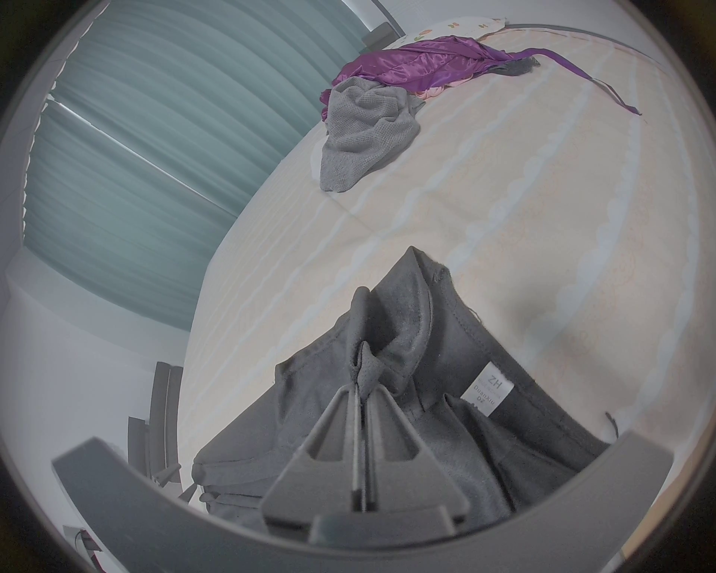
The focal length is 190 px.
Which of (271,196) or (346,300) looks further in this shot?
(271,196)

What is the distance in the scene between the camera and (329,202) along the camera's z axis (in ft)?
0.95

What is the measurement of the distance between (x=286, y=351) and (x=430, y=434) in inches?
6.69

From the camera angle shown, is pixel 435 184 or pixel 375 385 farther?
pixel 435 184

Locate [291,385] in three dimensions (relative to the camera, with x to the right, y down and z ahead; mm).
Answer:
(-66, 98, 173)

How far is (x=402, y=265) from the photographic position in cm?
14.8

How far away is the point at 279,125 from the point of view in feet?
3.34

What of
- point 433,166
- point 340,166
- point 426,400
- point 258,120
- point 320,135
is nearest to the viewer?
point 426,400

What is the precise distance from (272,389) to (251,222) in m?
0.68

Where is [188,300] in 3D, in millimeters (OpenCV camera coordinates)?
(-1803, 158, 1652)

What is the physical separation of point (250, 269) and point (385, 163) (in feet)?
1.20

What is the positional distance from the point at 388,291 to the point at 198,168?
64.31 inches

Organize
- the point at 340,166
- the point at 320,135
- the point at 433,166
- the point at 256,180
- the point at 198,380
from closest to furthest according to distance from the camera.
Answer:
the point at 433,166 → the point at 340,166 → the point at 198,380 → the point at 320,135 → the point at 256,180

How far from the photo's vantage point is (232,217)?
51.82 inches

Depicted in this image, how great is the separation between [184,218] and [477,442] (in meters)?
1.90

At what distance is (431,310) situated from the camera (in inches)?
4.77

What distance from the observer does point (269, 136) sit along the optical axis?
1039 millimetres

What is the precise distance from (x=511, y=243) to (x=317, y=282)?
0.627 feet

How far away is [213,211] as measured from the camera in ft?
4.01

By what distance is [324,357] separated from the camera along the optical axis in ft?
0.53

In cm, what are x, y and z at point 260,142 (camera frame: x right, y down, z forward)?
(-66.4, -97.6, 104.4)

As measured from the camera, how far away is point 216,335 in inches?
16.59

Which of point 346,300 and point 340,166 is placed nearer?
point 346,300
